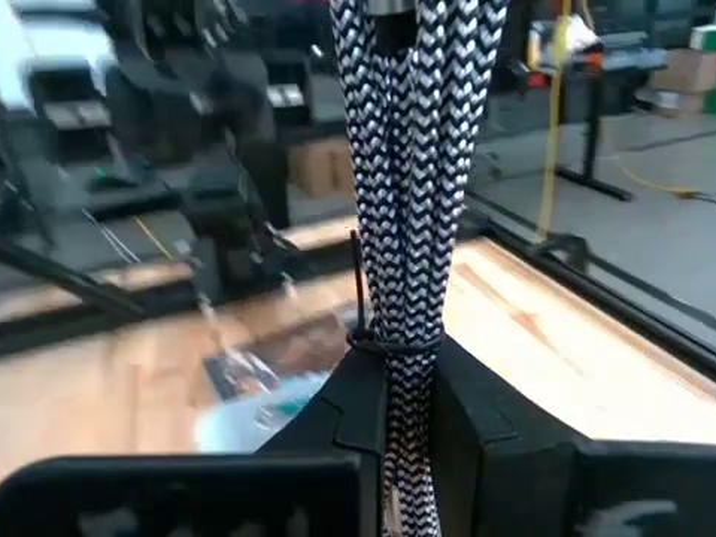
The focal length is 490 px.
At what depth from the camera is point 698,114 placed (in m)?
4.433

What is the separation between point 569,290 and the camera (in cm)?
59.1

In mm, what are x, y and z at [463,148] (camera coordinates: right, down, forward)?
(16, -18, 73)

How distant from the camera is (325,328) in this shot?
553mm

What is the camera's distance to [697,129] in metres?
4.192

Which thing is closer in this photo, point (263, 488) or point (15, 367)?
point (263, 488)

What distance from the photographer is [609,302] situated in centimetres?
54.5

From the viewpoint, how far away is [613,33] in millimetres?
2682

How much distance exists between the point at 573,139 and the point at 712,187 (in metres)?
1.119

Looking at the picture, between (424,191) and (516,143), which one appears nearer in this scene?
(424,191)

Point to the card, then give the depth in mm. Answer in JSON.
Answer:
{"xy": [263, 373], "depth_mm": 493}

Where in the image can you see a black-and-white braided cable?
(412, 164)

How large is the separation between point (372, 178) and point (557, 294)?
0.562m

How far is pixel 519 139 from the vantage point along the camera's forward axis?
3.710 m

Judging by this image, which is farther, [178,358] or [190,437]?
[178,358]

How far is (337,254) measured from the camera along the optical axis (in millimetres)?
705

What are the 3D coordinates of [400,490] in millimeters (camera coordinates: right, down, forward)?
(8, 43, 95)

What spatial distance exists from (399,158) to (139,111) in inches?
11.57

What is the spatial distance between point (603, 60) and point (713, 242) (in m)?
1.117
